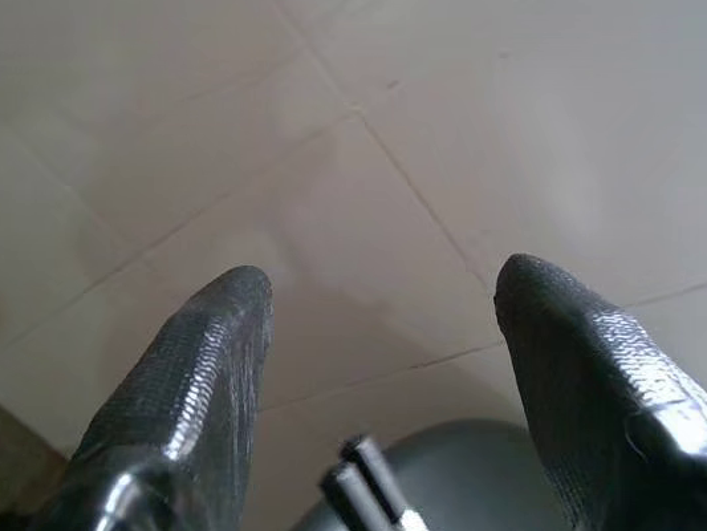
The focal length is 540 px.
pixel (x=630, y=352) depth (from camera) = 6.7cm
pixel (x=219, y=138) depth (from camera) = 34.6cm
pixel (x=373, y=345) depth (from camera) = 43.0cm
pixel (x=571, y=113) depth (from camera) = 27.1cm
